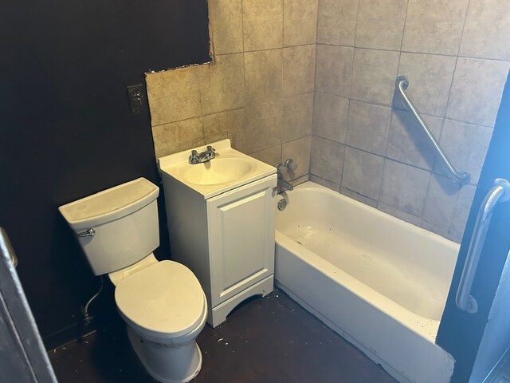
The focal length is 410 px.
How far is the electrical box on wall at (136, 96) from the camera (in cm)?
179.7
